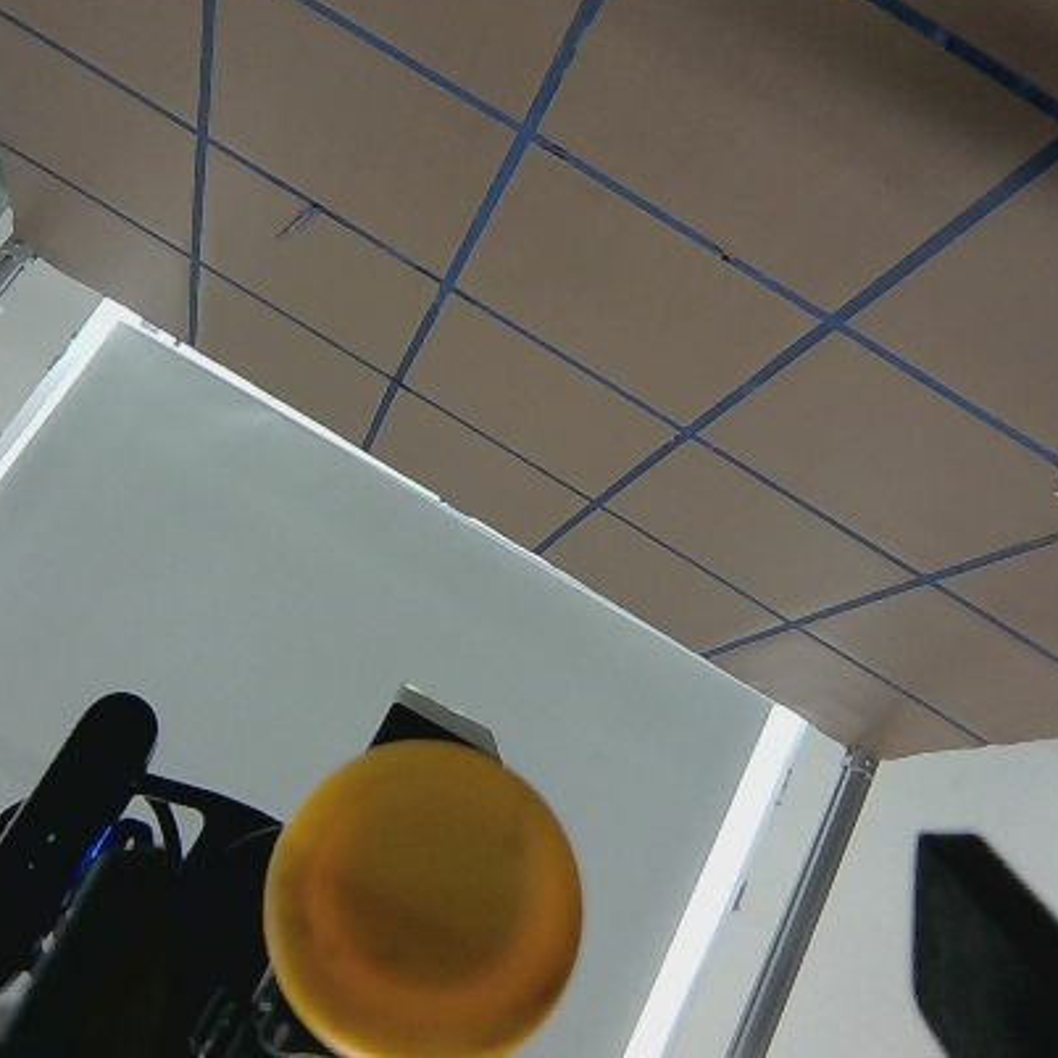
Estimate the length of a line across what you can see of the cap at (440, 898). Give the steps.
Actual size ≈ 4.1 cm
Endpoints: (264, 898), (582, 898)
Apparent size = 582 - 264 = 318 px
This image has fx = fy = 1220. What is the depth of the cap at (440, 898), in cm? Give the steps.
Distance from the camera = focal length * actual size / apparent size = 1220 * 4.1 / 318 = 15.7 cm
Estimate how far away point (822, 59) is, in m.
0.632
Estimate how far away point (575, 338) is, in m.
0.995
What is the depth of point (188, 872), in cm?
31.1
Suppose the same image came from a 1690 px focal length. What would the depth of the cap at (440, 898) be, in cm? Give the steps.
Distance from the camera = focal length * actual size / apparent size = 1690 * 4.1 / 318 = 21.8 cm
